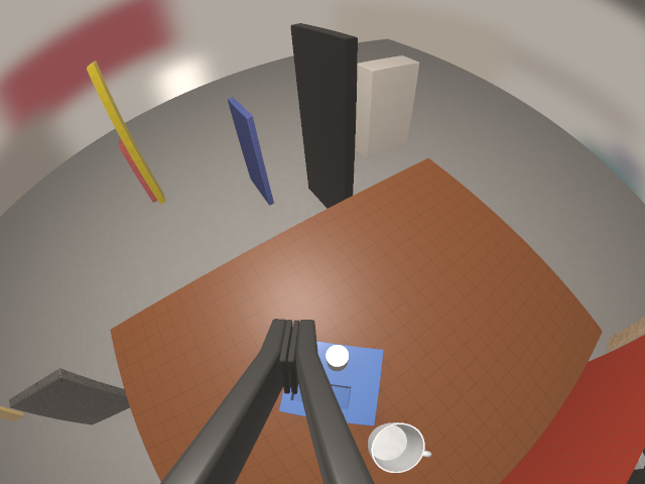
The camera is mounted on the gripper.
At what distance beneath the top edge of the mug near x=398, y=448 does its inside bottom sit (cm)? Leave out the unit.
9.9
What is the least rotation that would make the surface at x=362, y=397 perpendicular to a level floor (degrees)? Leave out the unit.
90
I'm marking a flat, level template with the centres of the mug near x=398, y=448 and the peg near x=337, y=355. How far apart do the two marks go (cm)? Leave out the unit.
19.2
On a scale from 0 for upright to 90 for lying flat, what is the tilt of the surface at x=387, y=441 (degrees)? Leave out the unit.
90
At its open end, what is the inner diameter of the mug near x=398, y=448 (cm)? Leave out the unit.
8.3
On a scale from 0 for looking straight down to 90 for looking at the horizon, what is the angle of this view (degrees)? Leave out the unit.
35
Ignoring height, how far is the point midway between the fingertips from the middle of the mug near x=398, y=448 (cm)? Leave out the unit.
15.8
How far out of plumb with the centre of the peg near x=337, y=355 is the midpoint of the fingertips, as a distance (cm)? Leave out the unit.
6.5
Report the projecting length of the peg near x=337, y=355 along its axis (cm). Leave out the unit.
5.4
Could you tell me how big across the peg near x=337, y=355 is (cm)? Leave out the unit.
3.9
